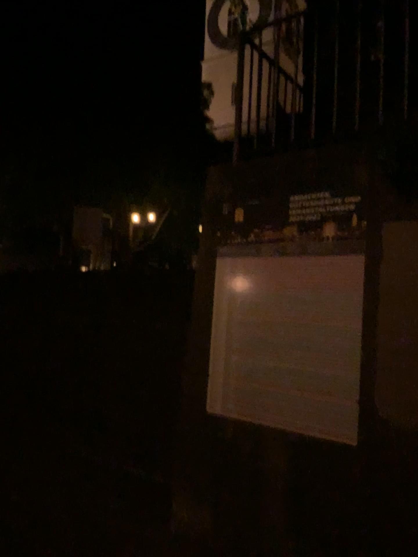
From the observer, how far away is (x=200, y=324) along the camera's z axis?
2.91m

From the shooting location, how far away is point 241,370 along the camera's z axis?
8.84 ft

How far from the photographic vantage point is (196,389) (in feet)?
9.48

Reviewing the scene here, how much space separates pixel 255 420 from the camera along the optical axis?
8.57 feet

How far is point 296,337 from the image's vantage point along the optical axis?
250cm

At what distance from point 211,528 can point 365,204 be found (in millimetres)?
2018

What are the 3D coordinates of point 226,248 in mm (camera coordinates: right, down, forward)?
(110, -147, 2826)

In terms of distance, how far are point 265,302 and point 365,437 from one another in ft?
2.79

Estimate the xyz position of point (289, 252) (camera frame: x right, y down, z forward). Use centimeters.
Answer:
(45, -11, 257)

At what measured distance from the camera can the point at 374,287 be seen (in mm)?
2271

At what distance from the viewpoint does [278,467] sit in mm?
2480

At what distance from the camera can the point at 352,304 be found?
233 cm

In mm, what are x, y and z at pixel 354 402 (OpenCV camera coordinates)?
(714, 634, 2281)

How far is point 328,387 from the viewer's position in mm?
2367

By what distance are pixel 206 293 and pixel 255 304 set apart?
36 cm
